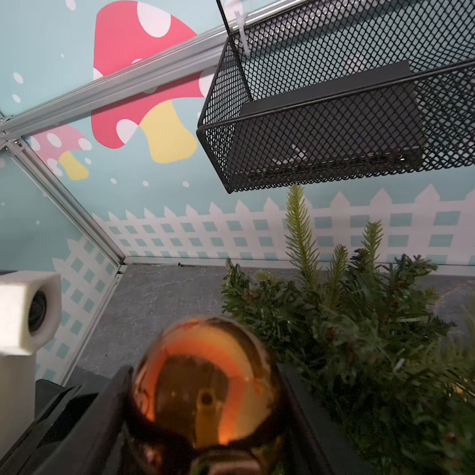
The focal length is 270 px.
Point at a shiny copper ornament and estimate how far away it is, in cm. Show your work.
Pixel: (204, 405)
Edge pixels: (129, 400), (282, 398)
Apparent size = √((282 - 129)² + (400 - 398)²) = 153 px
True size ≈ 4.2 cm
Depth = focal length × true size / apparent size = 270 × 4.2 / 153 = 7.4 cm
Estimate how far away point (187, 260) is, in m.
0.743
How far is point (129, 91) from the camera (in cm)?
40.5
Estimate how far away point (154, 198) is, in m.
0.620
